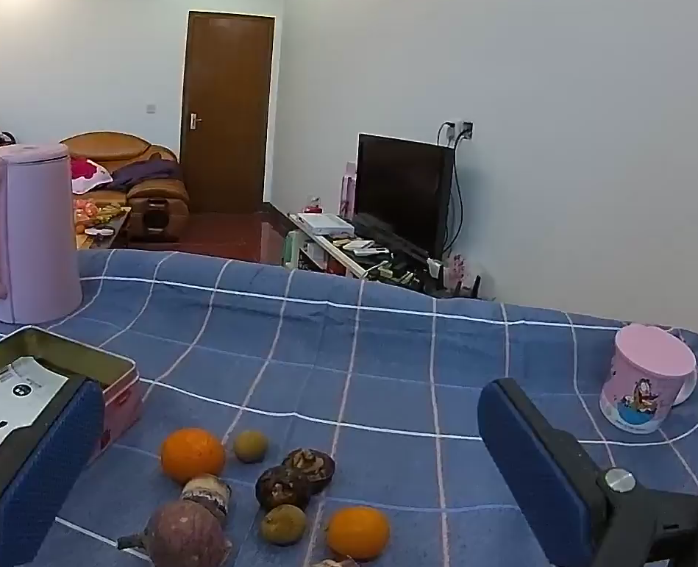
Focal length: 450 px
In terms of depth, which comes first from the camera: the surface at x=178, y=535 or the surface at x=440, y=523?
the surface at x=178, y=535
Which is nearer to the camera, would you say: the surface at x=481, y=108 or the surface at x=241, y=44?
the surface at x=481, y=108
Depth of the surface at x=132, y=99 from the viewer?
3.68m
How much distance separates the camera from the surface at x=522, y=92?
1.42m
Find the depth of the surface at x=436, y=551.
0.26m
